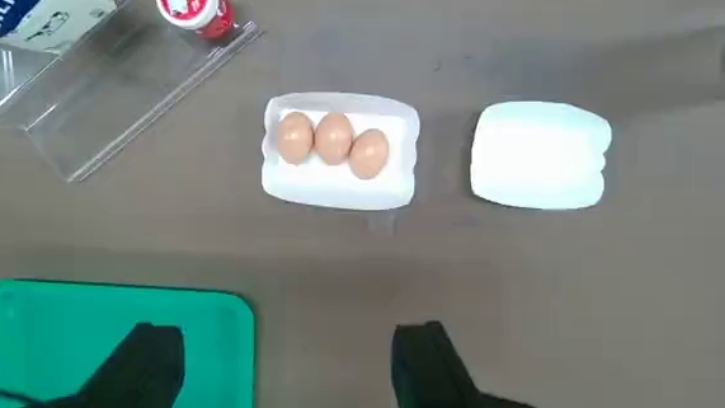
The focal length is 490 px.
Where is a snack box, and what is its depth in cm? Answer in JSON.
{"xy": [541, 154], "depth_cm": 54.3}
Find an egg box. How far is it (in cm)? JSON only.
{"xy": [339, 190], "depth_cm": 56.2}
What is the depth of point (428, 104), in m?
0.57
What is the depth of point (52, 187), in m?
0.60
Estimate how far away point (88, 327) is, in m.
0.62
